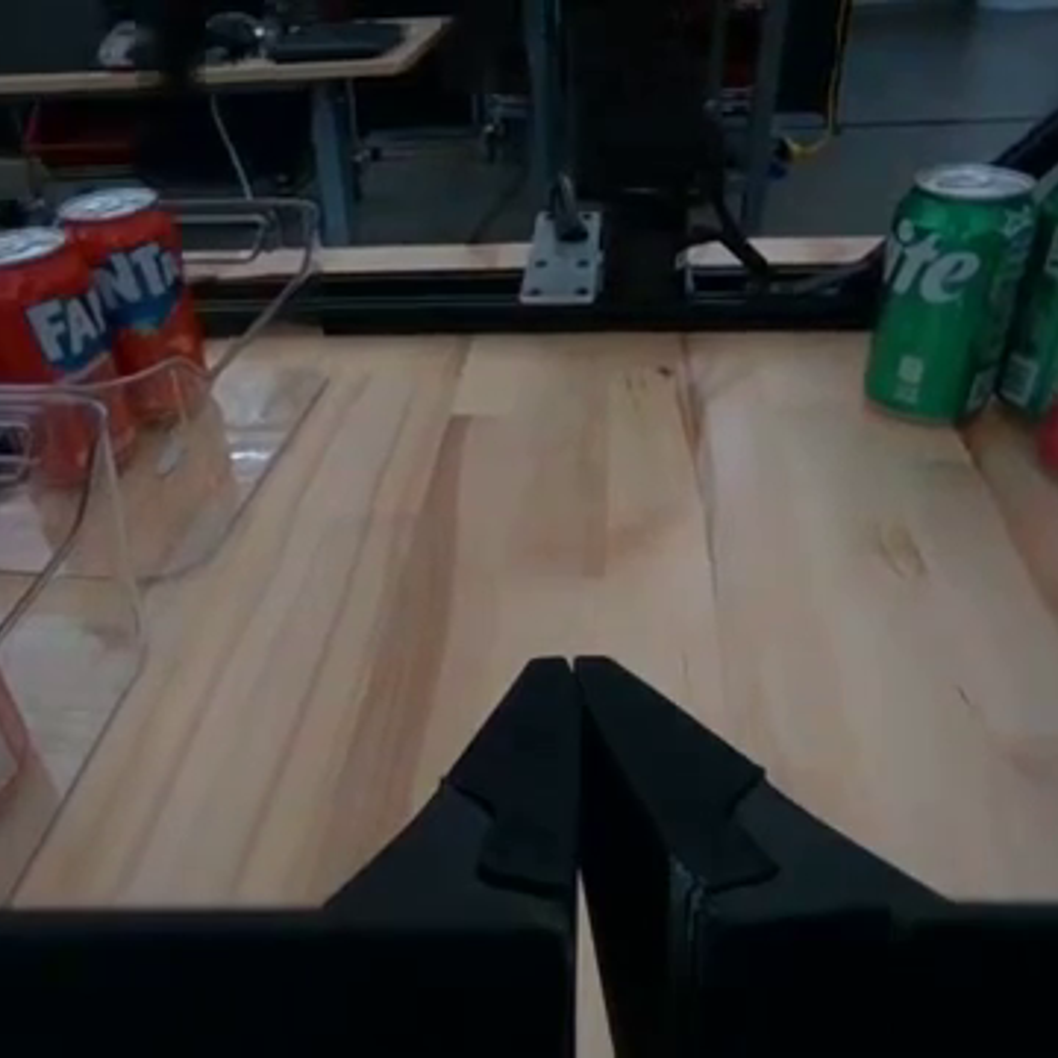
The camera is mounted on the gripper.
Which way do you tap the red can at pixel (24, 277), right or left in this view, to close the gap between it and the green soda can at pixel (965, 216)?
Right

Want the red can at pixel (24, 277) farther from the image centre? Push it from which side, left or right?
Right

Does the left side of the frame lie nearer to the green soda can at pixel (965, 216) than the right side does?
No

